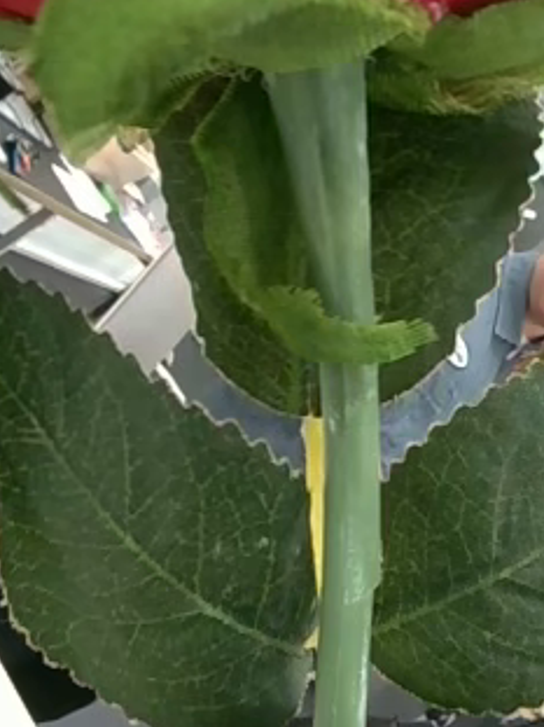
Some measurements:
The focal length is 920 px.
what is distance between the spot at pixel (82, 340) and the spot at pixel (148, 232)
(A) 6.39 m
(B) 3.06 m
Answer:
B
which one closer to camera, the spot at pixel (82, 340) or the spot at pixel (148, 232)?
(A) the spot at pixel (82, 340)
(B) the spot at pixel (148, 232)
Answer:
A
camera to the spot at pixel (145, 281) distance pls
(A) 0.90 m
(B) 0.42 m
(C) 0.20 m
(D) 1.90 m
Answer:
D
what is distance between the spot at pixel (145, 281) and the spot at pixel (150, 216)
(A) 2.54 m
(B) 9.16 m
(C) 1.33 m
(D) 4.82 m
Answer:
C
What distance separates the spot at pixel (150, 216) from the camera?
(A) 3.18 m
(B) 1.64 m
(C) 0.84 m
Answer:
A
